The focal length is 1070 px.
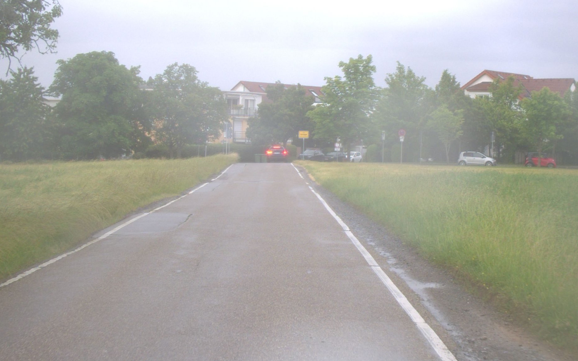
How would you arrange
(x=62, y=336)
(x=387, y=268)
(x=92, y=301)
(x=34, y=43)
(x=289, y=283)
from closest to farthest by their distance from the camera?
(x=62, y=336)
(x=92, y=301)
(x=289, y=283)
(x=387, y=268)
(x=34, y=43)

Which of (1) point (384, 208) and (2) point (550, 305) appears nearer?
(2) point (550, 305)

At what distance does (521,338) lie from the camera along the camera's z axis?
923 cm

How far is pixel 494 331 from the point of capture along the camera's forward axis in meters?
9.44

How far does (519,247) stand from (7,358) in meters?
6.78

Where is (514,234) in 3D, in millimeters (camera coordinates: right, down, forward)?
(3029, 714, 14359)

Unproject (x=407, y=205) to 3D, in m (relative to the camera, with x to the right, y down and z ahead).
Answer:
(2.40, 0.50, 21.65)

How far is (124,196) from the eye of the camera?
77.1ft

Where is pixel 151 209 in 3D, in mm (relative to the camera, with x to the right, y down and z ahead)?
(-3370, 715, 26301)

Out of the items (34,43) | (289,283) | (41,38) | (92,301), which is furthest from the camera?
(34,43)

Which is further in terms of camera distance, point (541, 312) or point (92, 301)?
point (92, 301)

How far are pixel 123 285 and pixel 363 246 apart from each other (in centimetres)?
559

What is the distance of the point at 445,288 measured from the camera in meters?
12.3

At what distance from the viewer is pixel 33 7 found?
18.9 meters

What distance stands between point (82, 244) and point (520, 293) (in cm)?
927

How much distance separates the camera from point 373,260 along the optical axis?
584 inches

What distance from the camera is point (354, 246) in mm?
16825

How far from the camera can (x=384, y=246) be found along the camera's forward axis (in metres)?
17.2

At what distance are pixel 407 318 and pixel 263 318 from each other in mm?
1384

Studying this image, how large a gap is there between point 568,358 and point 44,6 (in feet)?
43.8

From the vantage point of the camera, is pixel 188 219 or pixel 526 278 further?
pixel 188 219

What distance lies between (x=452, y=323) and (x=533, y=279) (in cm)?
125

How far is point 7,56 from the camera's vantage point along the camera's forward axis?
19661 millimetres
